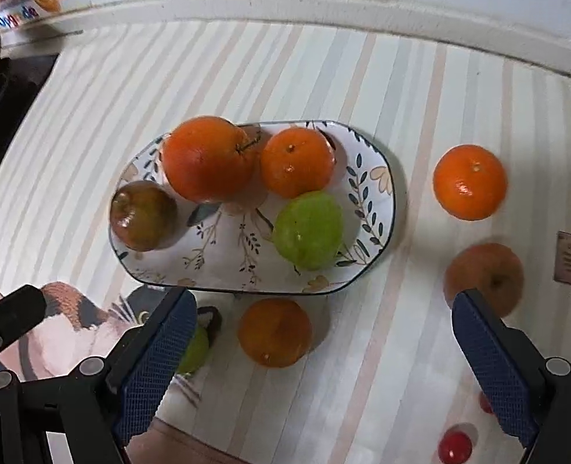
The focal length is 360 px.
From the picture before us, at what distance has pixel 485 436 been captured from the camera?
0.753ft

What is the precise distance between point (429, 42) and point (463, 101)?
3.68 inches

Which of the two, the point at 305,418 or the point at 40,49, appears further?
the point at 40,49

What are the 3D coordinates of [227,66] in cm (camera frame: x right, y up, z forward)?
(-7.4, 19.9, 40.2)

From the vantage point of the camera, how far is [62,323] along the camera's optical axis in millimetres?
349

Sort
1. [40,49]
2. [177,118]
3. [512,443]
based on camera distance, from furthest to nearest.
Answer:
[40,49], [177,118], [512,443]

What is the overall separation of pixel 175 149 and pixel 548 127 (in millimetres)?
366

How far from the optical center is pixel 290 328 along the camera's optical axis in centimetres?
25.1

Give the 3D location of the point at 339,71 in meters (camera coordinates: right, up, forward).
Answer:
(0.057, 0.176, 0.363)

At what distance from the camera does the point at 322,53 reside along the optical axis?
0.376 metres

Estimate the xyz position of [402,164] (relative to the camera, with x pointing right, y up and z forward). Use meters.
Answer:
(0.108, 0.062, 0.316)

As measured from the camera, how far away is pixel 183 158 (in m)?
0.276

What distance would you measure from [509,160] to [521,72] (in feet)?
0.413

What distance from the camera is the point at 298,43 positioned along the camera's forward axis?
38.9 cm

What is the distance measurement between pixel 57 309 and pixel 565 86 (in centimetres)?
64.8

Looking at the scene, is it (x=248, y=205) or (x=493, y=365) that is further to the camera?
(x=248, y=205)

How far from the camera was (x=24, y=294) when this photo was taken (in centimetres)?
13.0

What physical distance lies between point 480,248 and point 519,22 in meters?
0.271

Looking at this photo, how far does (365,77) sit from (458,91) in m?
0.102

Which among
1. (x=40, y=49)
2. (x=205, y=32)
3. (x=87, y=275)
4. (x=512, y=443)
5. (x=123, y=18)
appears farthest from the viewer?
(x=40, y=49)

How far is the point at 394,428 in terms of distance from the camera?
25.2cm

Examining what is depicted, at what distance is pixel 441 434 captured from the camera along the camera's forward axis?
24.0 centimetres

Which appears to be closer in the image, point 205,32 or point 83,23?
point 205,32
